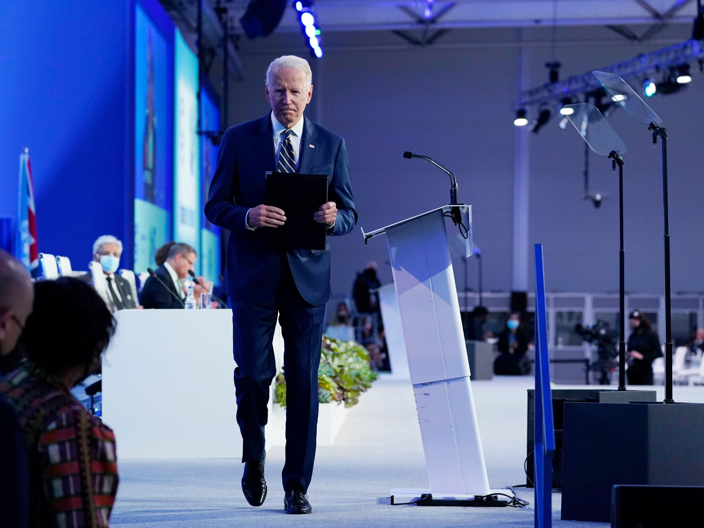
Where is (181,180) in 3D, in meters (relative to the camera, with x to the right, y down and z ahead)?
(-2.11, -1.04, 21.14)

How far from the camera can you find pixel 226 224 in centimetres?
514

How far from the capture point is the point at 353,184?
3244 centimetres

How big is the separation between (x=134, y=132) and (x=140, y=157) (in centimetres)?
56

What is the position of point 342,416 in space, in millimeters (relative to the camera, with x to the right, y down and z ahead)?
(-62, 989, 11031)

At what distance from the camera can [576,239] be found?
32664 mm

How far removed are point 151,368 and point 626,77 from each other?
59.5 ft

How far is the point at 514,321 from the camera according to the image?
27.3 metres

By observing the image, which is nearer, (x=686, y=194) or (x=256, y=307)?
(x=256, y=307)

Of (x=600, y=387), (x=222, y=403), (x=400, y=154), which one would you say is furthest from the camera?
(x=400, y=154)

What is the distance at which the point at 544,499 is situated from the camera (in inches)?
139

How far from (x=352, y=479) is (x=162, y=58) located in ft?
43.3

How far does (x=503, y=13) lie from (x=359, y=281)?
4729mm

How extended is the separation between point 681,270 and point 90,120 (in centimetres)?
1910

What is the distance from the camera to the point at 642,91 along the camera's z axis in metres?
26.9

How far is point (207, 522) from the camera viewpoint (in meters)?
4.75

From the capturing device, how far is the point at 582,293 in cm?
3204

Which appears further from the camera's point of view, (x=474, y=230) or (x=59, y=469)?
(x=474, y=230)

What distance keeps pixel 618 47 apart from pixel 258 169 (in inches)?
1104

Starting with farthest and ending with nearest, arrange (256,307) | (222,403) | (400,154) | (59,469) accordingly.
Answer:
(400,154)
(222,403)
(256,307)
(59,469)

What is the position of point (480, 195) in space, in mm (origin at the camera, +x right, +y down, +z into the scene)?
(2443, -1316, 32491)

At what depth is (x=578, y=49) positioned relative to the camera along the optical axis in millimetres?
32602

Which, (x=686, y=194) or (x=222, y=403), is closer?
(x=222, y=403)
